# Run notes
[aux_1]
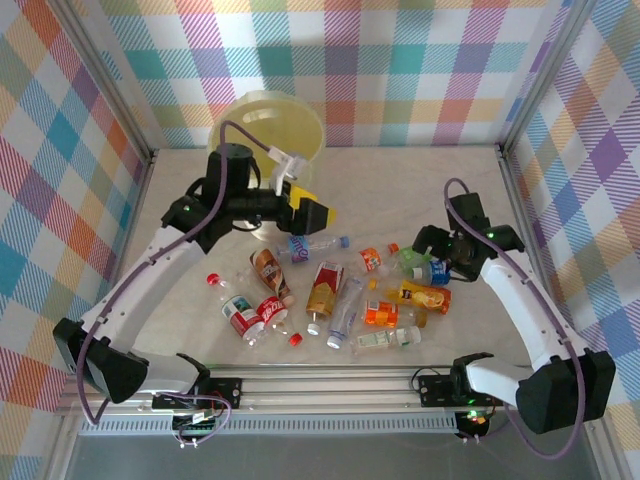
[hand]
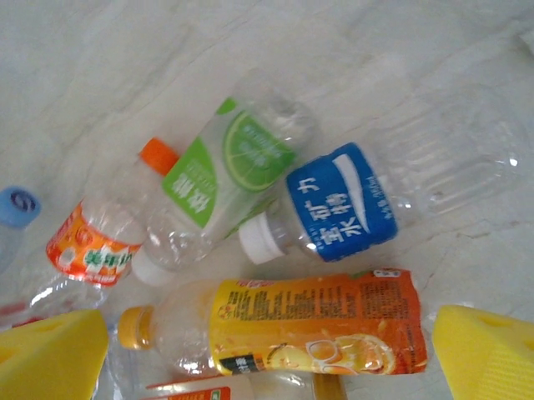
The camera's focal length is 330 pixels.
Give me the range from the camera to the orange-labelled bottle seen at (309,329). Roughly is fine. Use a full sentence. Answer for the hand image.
Looking through the camera, the orange-labelled bottle seen at (309,329) is about 186 millimetres away.
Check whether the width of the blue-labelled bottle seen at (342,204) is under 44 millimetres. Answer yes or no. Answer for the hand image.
no
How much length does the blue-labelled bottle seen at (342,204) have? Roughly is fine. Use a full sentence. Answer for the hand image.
Measured end to end, the blue-labelled bottle seen at (342,204) is approximately 194 millimetres.
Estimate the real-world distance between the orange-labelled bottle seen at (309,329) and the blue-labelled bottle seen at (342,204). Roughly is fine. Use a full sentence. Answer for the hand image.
Measured in 3D, the distance from the orange-labelled bottle seen at (309,329) to the blue-labelled bottle seen at (342,204) is 74 millimetres.
